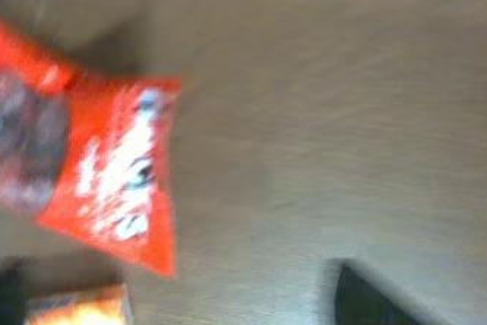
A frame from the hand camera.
For the fingers to line up with the orange-white pack, the hand should shift 7cm left.
In this image, the depth of the orange-white pack is roughly 26cm.
